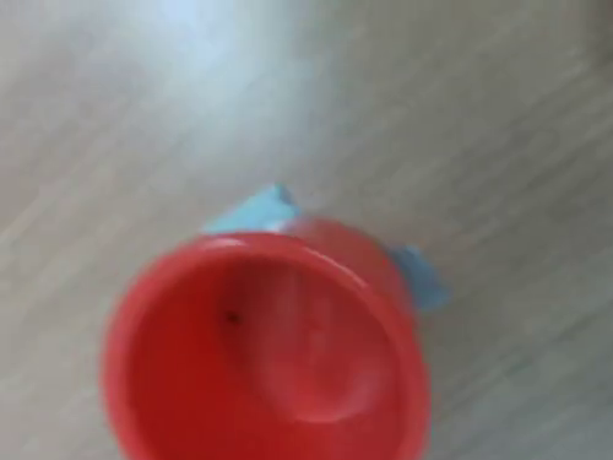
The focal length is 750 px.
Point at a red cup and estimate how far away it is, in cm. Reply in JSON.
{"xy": [265, 377], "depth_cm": 28.7}
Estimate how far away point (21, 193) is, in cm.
28.3
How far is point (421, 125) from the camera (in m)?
0.260
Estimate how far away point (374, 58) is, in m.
0.255
